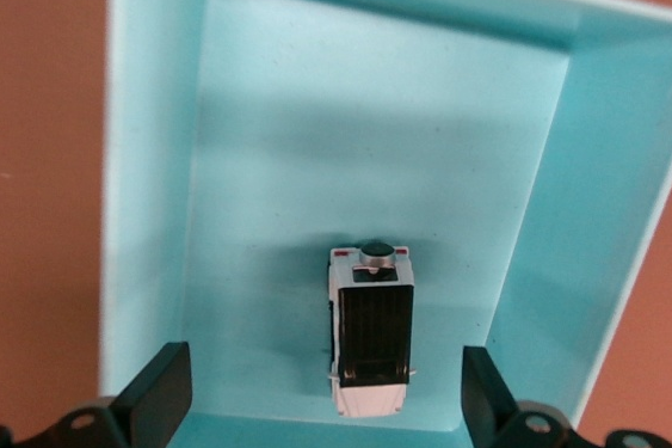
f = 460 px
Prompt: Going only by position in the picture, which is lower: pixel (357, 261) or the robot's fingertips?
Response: the robot's fingertips

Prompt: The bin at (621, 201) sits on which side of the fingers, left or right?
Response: right

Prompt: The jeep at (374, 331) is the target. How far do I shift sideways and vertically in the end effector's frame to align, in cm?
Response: 1.9 cm to the right and 3.5 cm down

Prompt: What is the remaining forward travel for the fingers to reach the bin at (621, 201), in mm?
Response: 68 mm

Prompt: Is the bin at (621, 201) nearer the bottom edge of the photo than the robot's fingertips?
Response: no

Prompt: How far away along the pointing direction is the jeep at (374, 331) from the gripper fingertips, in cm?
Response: 10.2 cm

